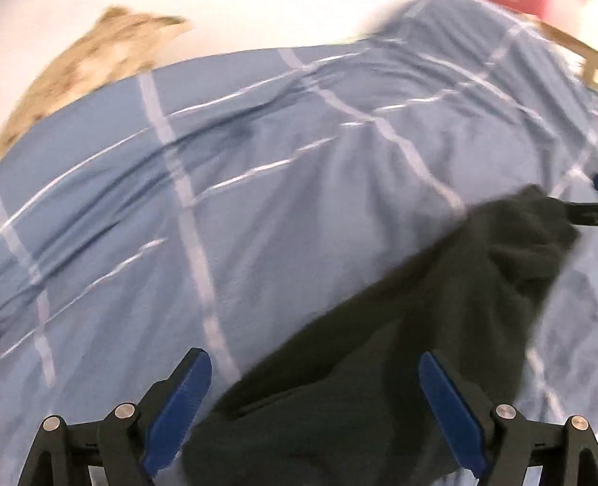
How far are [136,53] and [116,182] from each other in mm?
249

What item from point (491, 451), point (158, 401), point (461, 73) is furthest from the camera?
point (461, 73)

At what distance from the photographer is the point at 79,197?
1.241 ft

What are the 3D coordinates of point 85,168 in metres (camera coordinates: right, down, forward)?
(-0.345, -0.129, 0.371)

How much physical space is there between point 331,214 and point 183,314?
200mm

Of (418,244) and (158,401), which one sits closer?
(158,401)

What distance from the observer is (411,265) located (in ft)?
0.93

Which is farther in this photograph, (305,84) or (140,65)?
(305,84)

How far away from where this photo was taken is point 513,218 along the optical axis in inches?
11.62

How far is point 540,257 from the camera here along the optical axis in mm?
261

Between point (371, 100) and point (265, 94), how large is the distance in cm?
20.2

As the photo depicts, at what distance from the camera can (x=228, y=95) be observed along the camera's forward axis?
1.636ft

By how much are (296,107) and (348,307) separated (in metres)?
0.41

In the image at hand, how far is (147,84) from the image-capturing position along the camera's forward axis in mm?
411

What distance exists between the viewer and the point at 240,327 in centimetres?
28.1

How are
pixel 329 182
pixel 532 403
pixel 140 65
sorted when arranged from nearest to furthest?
1. pixel 532 403
2. pixel 329 182
3. pixel 140 65

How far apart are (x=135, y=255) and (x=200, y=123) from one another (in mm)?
250

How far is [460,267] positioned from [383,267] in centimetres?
8.3

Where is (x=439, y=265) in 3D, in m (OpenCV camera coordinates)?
(0.144, 0.021, 0.276)

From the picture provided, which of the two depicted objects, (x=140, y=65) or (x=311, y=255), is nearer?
(x=311, y=255)

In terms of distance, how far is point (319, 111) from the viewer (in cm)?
50.1

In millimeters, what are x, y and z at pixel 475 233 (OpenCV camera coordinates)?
(200, -15, 292)

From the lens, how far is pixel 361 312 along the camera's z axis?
0.26 m
